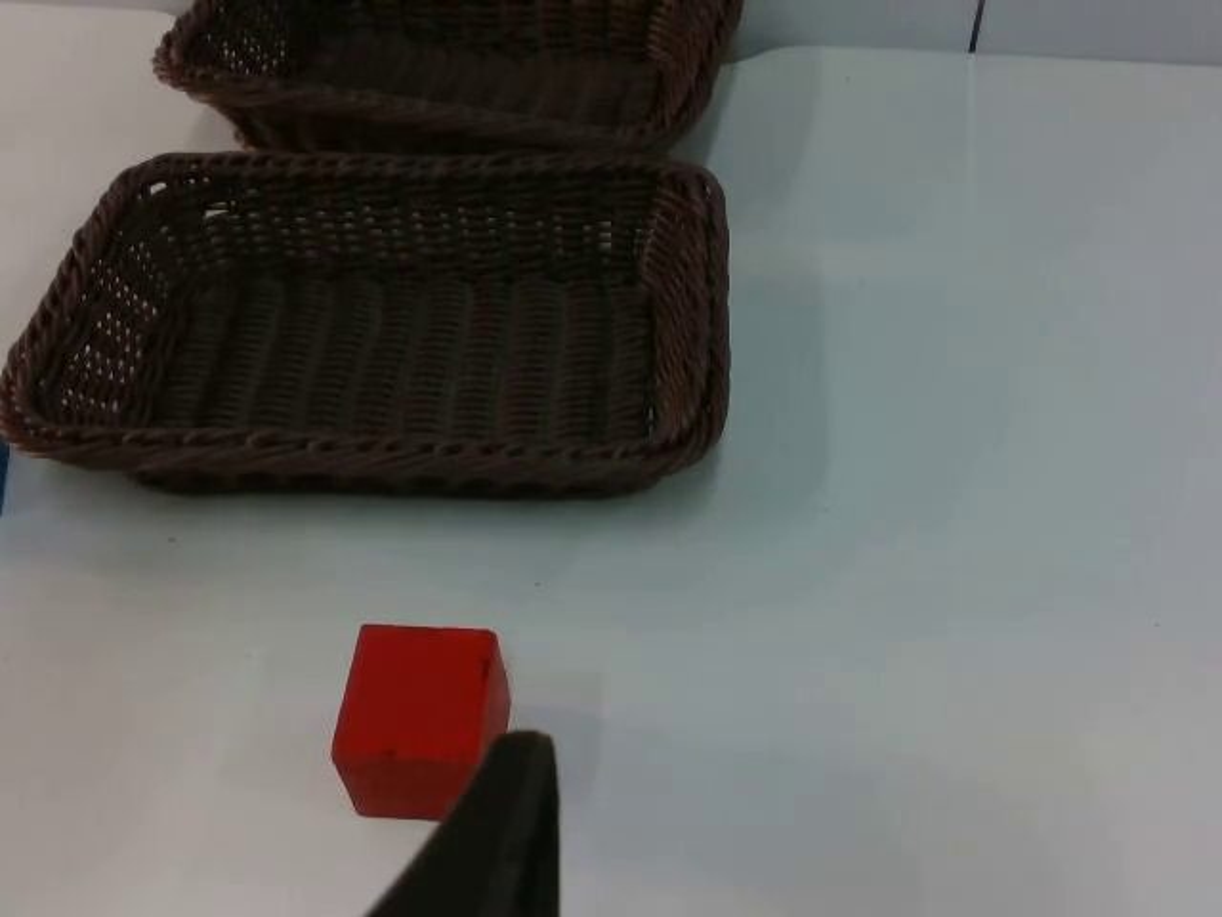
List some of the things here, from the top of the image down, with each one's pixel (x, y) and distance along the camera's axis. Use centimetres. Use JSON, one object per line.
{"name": "brown wicker basket", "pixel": [300, 75], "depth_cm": 69.5}
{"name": "brown wicker basket", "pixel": [529, 325], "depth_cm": 55.1}
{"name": "red cube", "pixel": [422, 707], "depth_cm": 38.1}

